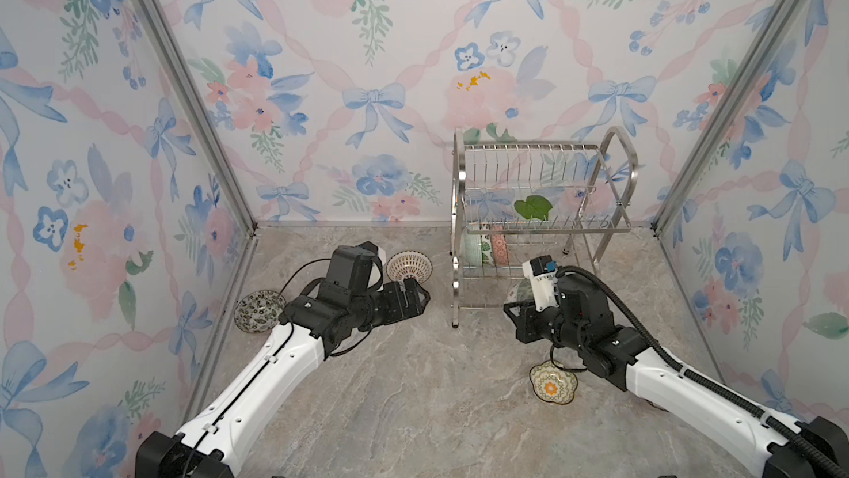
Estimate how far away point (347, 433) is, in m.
0.862
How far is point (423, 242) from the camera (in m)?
1.193
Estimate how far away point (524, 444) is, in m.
0.851
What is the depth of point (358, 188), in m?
1.177
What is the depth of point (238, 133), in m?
1.040
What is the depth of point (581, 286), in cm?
63.5
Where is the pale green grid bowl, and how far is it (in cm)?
(471, 242), 101.8 cm
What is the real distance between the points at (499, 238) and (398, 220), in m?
0.372
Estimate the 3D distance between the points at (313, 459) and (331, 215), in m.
0.668
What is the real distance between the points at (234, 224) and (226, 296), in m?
0.212
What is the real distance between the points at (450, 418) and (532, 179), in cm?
65.8
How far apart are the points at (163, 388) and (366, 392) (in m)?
0.409
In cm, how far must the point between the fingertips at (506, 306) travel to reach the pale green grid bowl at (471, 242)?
23.2
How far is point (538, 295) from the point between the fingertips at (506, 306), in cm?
10.6
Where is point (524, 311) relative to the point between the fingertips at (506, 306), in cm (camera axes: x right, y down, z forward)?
1.0, -0.2, -11.0
